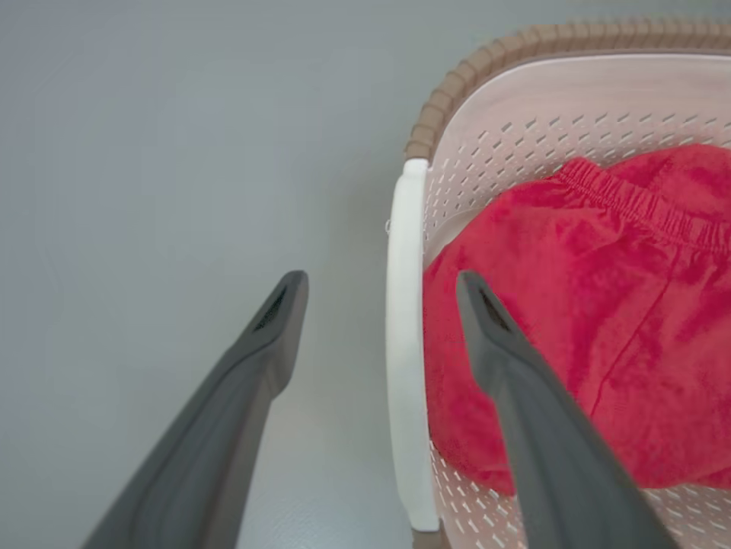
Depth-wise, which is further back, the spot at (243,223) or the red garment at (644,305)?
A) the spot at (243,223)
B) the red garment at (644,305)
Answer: A
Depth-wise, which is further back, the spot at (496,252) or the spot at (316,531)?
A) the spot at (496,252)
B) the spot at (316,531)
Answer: B
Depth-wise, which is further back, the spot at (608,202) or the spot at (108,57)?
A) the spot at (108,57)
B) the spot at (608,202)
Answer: A
